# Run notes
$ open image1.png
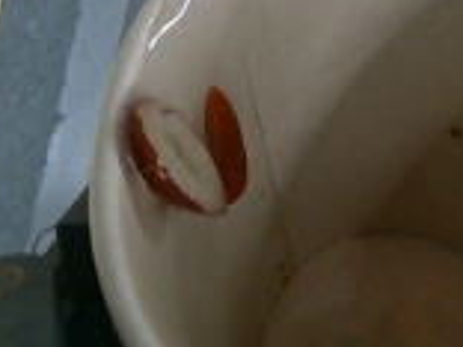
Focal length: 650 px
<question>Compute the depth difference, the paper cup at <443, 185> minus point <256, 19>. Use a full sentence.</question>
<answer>The depth gap between point <256, 19> and the farther paper cup at <443, 185> is 4.6 centimeters.</answer>
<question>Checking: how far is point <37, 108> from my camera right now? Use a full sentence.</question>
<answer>The distance from the camera to point <37, 108> is 154.5 centimeters.</answer>
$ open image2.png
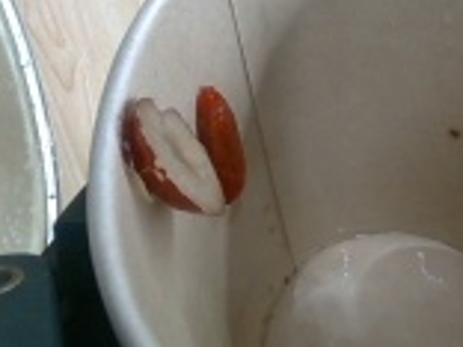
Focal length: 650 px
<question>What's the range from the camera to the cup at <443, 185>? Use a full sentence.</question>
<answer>Along the camera's viewing axis, the cup at <443, 185> is 13.8 centimeters out.</answer>
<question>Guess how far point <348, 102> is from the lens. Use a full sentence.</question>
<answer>Along the camera's viewing axis, point <348, 102> is 12.2 centimeters out.</answer>
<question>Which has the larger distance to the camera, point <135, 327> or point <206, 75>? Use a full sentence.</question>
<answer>Measured from the camera, the farther of point <135, 327> and point <206, 75> is point <206, 75>.</answer>
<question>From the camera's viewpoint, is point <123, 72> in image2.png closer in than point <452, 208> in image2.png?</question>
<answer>yep</answer>
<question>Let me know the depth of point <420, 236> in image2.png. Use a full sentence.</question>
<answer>Relative to the camera, point <420, 236> in image2.png sits at a depth of 15.4 centimeters.</answer>
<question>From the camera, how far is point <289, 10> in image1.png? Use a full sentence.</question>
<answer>By my estimate, point <289, 10> in image1.png is 9.6 centimeters from the camera.</answer>
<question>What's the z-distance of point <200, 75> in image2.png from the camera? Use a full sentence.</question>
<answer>In camera coordinates, point <200, 75> in image2.png has a depth of 9.0 centimeters.</answer>
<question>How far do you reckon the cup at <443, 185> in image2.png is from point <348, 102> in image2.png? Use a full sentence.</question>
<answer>The cup at <443, 185> in image2.png and point <348, 102> in image2.png sit about 3.3 centimeters from each other.</answer>
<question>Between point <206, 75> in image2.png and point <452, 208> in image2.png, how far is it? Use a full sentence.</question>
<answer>A string stretched from point <452, 208> in image2.png to point <206, 75> in image2.png would measure 7.7 centimeters.</answer>
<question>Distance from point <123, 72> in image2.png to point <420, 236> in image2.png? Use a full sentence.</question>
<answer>A straight line from point <420, 236> in image2.png to point <123, 72> in image2.png would be 10.1 centimeters long.</answer>
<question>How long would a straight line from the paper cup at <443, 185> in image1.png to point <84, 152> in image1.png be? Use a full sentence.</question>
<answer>distance from the paper cup at <443, 185> in image1.png to point <84, 152> in image1.png is roughly 169.0 centimeters</answer>
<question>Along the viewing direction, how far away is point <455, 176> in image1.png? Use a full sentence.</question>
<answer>Seen from the camera, point <455, 176> in image1.png lies at a depth of 13.5 centimeters.</answer>
